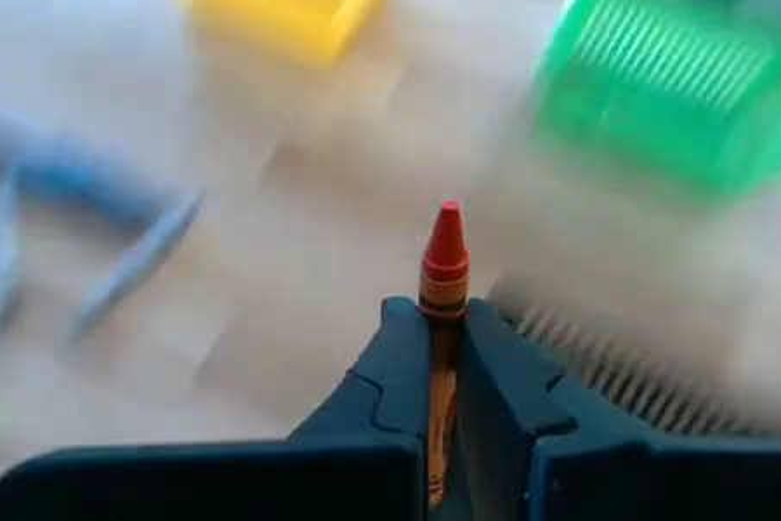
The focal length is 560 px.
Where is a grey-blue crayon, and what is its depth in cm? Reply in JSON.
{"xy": [153, 245], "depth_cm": 31.2}
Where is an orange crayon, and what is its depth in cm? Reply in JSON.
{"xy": [443, 290], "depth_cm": 9.4}
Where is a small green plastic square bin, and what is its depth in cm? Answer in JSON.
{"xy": [682, 75], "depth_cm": 38.9}
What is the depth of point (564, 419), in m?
0.06
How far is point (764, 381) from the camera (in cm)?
30.4
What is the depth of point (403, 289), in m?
0.31
